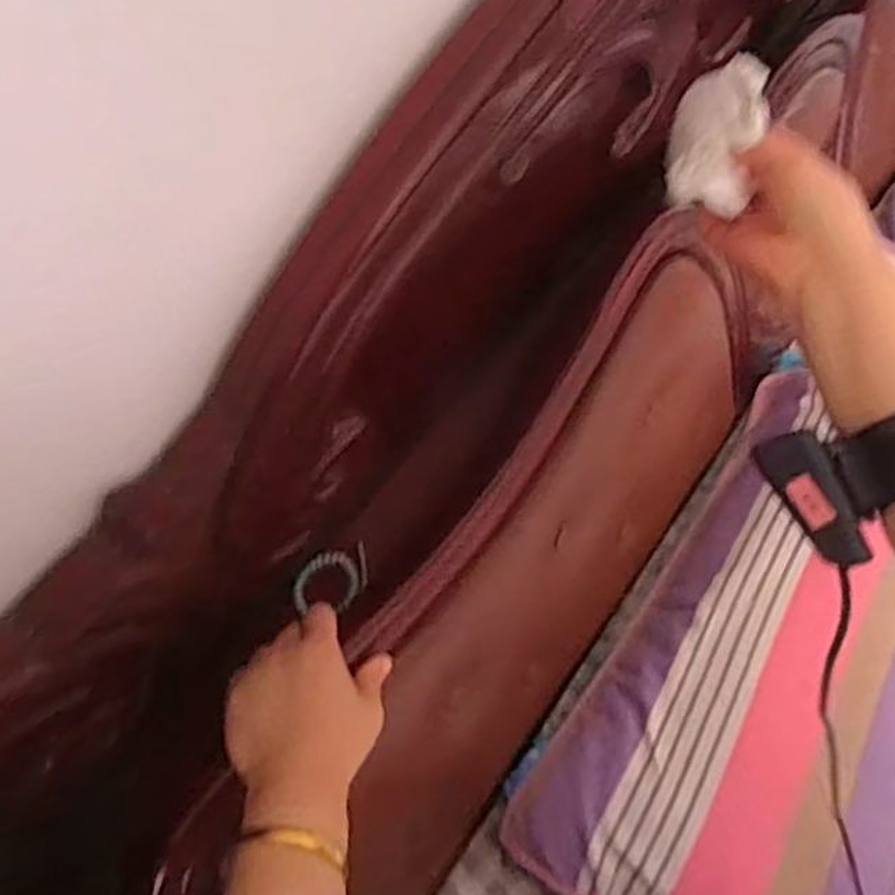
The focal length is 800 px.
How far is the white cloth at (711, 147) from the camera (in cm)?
47.0
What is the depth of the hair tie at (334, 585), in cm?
63.7
